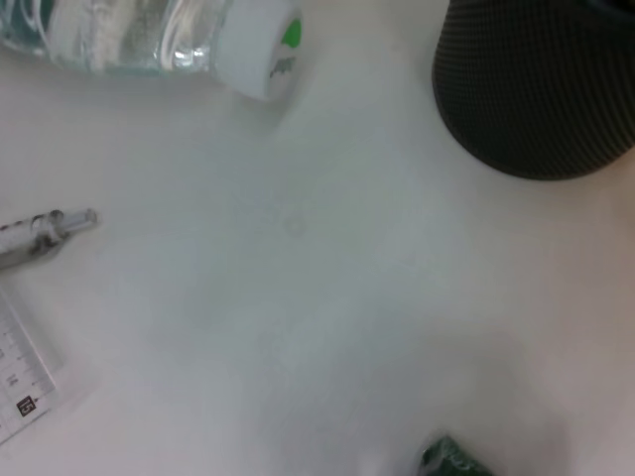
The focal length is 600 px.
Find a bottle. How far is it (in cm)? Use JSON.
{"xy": [243, 42], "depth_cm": 18.6}
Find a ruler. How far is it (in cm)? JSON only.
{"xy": [27, 387], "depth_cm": 19.5}
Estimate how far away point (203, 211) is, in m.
0.22
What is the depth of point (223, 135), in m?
0.22
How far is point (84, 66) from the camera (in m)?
0.20
